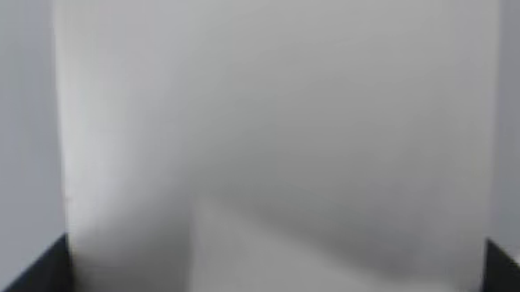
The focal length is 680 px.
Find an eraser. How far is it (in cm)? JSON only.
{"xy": [274, 128], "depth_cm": 9.6}
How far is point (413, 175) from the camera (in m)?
0.097
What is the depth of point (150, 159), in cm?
9.8
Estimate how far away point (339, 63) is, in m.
0.094
